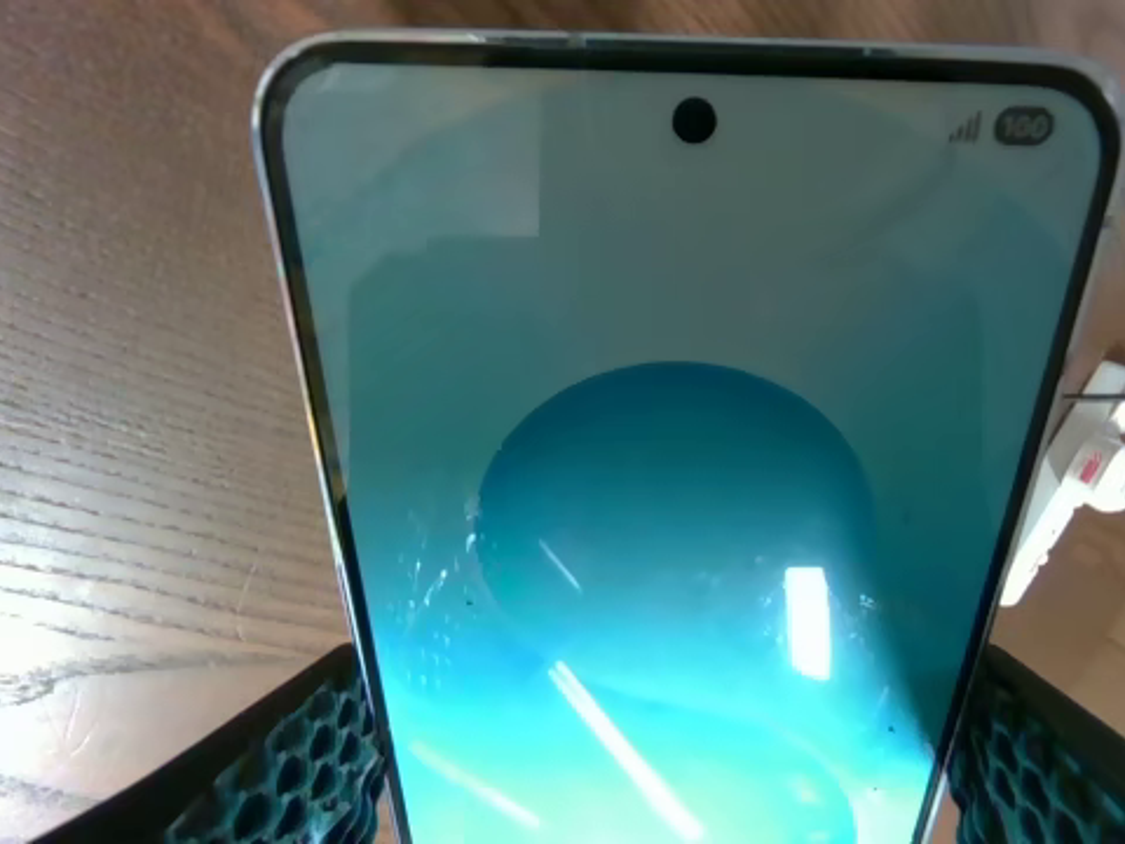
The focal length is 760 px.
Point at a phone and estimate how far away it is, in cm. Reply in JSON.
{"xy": [685, 268], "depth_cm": 6.8}
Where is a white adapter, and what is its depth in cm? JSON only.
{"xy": [1086, 472], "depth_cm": 55.1}
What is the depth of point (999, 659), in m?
0.086
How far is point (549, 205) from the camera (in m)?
0.066
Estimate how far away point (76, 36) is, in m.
0.178
